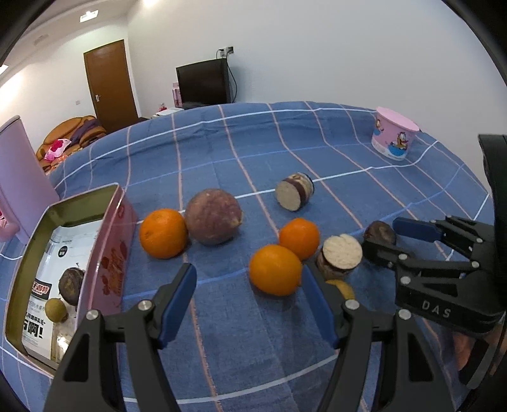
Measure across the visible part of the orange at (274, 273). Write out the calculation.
True span ~ 3.4 cm
Edges: (269, 293), (281, 246)
Span in the image = sqrt((281 - 269)**2 + (293 - 246)**2) = 49 px
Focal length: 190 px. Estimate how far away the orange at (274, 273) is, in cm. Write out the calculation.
Distance from the camera = focal length * true span / span in the image = 190 * 3.4 / 49 = 13.2 cm
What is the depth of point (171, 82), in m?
1.92
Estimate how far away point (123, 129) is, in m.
0.29
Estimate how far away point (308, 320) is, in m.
0.12
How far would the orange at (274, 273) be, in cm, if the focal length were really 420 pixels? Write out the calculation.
Distance from the camera = focal length * true span / span in the image = 420 * 3.4 / 49 = 29.1 cm
